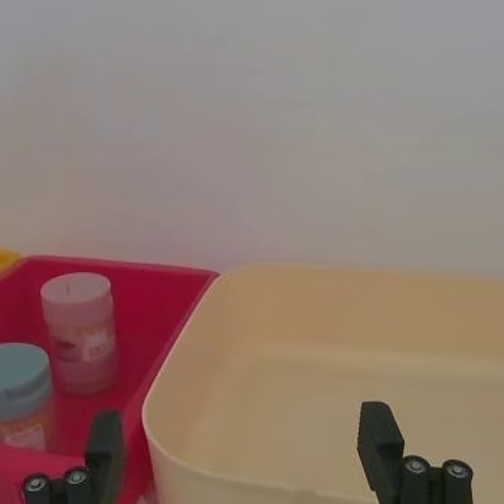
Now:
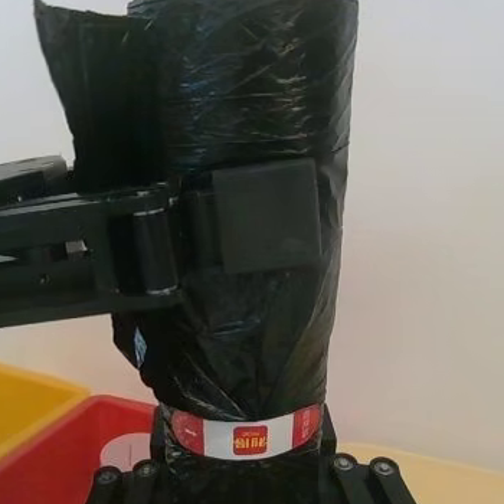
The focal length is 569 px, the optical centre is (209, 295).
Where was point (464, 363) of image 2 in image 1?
[349, 182]
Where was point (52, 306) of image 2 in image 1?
moved
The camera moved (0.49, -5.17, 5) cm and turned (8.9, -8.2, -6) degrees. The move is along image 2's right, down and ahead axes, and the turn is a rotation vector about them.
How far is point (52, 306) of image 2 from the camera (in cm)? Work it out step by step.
Match in image 1: it moved, so can't triangulate
Depth by eye ≈ 10.7 cm
